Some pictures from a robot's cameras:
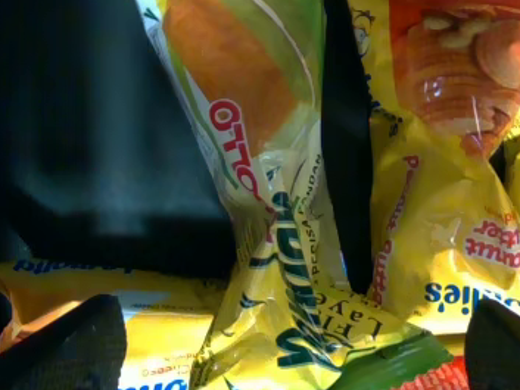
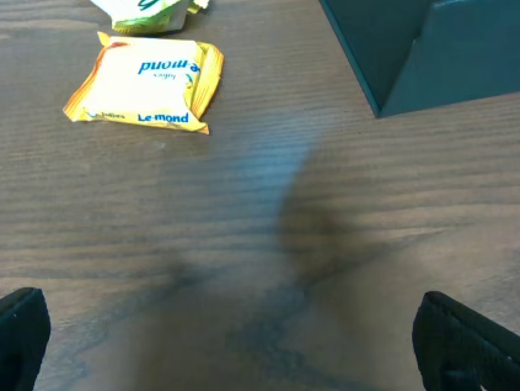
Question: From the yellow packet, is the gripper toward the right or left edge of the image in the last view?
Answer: right

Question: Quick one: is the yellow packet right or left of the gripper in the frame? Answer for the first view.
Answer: right

